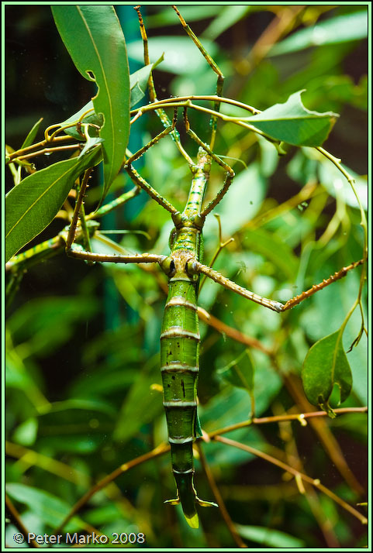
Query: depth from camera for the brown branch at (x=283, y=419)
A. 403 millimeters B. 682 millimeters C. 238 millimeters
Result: A
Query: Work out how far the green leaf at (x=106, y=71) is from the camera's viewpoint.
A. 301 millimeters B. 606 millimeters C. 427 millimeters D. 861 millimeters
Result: A
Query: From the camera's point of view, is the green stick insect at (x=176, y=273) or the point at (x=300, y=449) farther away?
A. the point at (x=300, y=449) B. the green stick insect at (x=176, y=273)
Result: A
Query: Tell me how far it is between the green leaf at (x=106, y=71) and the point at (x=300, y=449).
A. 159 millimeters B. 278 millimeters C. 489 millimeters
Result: B
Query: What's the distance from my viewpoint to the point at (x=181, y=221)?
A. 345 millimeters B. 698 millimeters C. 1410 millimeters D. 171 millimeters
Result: A
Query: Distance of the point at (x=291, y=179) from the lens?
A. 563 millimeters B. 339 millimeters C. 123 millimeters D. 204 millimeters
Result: A
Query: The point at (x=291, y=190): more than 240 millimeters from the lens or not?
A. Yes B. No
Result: A
